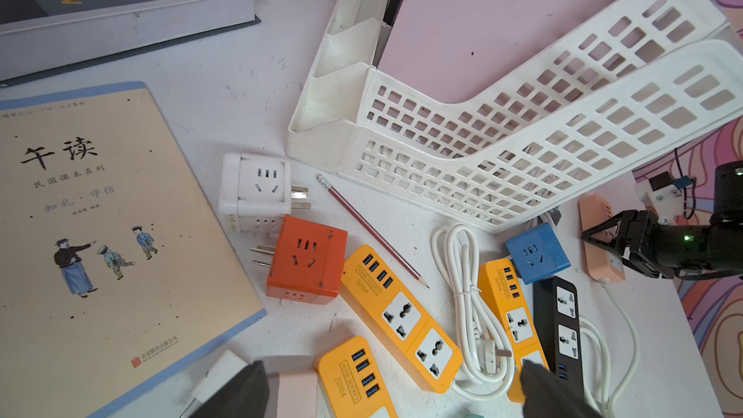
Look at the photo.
- Left or right: which way must the jaws travel to line up with the beige booklet?
= left
- Estimate how much forward motion is left before the fingertips come level with the beige booklet. I need it in cm.
= 12
